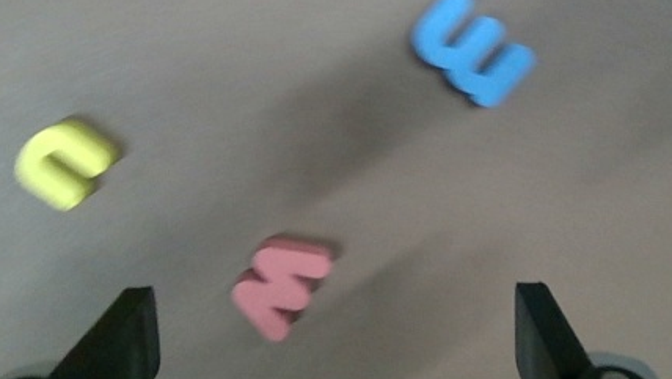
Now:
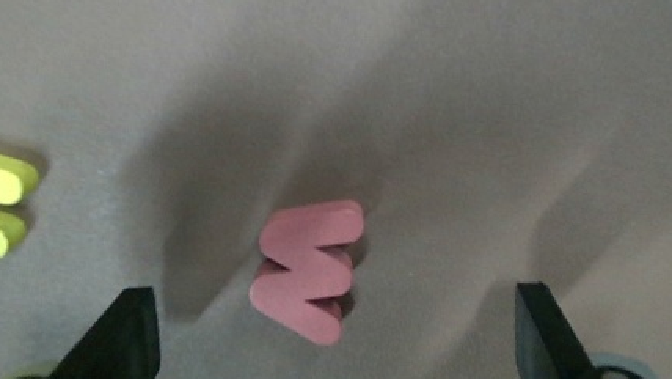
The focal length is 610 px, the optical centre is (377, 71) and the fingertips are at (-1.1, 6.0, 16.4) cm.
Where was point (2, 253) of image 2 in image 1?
[67, 209]
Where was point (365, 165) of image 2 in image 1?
[344, 228]
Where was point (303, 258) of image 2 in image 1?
[278, 278]
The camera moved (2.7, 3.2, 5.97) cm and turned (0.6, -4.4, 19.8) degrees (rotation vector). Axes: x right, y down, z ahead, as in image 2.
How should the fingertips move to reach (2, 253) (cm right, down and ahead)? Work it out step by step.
In image 1: (67, 209)
Lens distortion: small
With the camera's turn undone = (67, 209) rotated by (-0.6, 4.4, -19.8) degrees = (185, 298)
Disparity in x = 185 - 2 = 183 px
Pixels from centre = 185 - 377 = -192 px
Depth = (focal length × move right - pixels from centre × move ahead) / disparity = (610 × 2.7 - (-192) × 5.97) / 183 = (1647 - (-1146.24)) / 183 = 2793.24 / 183 = 15.3 cm
Right of the camera = (x - centre x) × depth / focal length = (2 - 377) × 15.3 / 610 = -9.4 cm
Down from the camera = (y - centre y) × depth / focal length = (253 - 71) × 15.3 / 610 = 4.6 cm
Offset = (right, down, depth) - fingertips = (-9.4, 4.6, 15.3) - (-1.1, 6.0, 16.4) = (-8.3, -1.4, -1.1) cm
If I closed now, would that point be between the fingertips? no
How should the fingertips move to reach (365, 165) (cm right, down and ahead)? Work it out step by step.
In image 1: (344, 228)
Lens distortion: small
With the camera's turn undone = (344, 228) rotated by (-0.6, 4.4, -19.8) degrees = (446, 229)
Disparity in x = 446 - 365 = 81 px
Pixels from centre = 446 - 377 = 69 px
Depth = (focal length × move right - pixels from centre × move ahead) / disparity = (610 × 2.7 - 69 × 5.97) / 81 = (1647 - 411.93) / 81 = 1235.07 / 81 = 15.2 cm
Right of the camera = (x - centre x) × depth / focal length = (365 - 377) × 15.2 / 610 = -0.3 cm
Down from the camera = (y - centre y) × depth / focal length = (165 - 71) × 15.2 / 610 = 2.3 cm
Offset = (right, down, depth) - fingertips = (-0.3, 2.3, 15.2) - (-1.1, 6.0, 16.4) = (0.8, -3.7, -1.2) cm
If I closed now, would that point be between the fingertips? no
